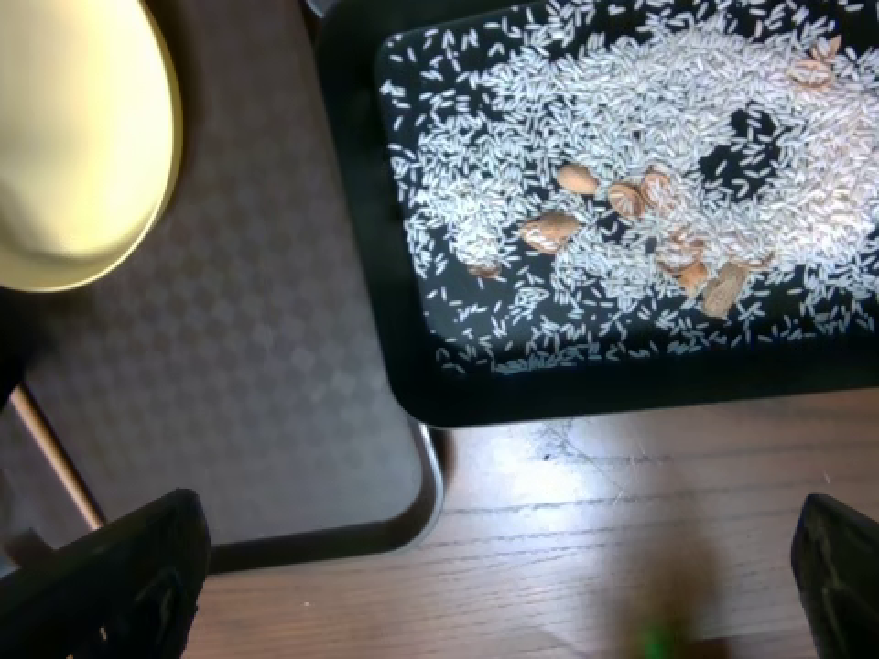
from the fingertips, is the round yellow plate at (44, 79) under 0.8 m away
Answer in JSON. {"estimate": true}
